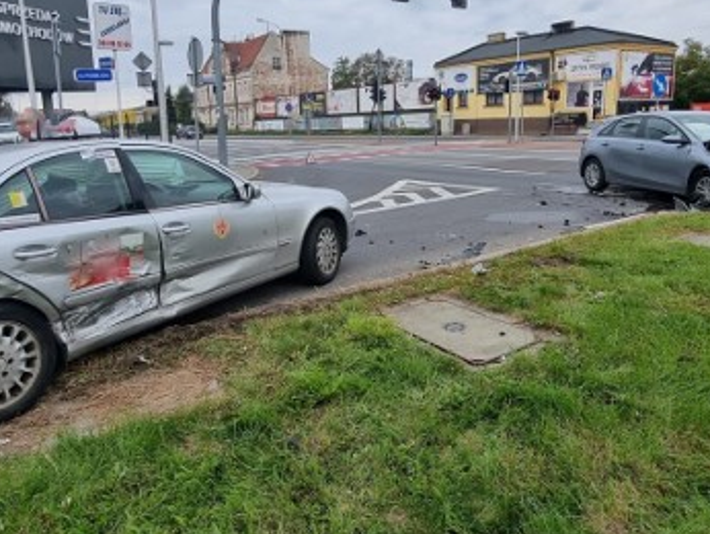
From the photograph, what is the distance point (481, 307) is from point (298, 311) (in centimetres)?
138

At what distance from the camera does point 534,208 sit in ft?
32.7

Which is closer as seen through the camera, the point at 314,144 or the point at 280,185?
the point at 280,185

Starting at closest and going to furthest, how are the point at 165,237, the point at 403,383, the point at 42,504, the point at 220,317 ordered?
1. the point at 42,504
2. the point at 403,383
3. the point at 165,237
4. the point at 220,317

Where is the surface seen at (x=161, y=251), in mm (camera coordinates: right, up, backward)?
(-1313, 115, -3890)

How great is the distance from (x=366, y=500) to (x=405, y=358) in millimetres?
1206

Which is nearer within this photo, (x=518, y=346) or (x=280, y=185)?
(x=518, y=346)

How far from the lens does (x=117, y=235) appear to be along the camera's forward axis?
361cm

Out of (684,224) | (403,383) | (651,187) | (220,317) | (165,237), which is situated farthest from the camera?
(651,187)

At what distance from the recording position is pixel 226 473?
2.55 m

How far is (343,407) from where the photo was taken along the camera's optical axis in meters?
3.05

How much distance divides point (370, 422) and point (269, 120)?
250ft

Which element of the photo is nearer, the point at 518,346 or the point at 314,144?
the point at 518,346

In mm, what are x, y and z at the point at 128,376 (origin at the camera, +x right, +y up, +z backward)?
(-1376, -651, -3561)

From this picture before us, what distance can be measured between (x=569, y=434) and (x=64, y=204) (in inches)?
120

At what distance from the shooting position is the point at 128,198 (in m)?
3.82

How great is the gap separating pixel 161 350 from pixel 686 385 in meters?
3.10

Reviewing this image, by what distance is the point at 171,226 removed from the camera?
3930 millimetres

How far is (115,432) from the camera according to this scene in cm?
285

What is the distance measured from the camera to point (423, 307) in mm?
4476

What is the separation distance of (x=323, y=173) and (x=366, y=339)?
14.7 m

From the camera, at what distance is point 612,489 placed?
2373mm

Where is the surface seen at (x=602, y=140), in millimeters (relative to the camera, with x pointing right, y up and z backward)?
(4604, 2384, -10726)
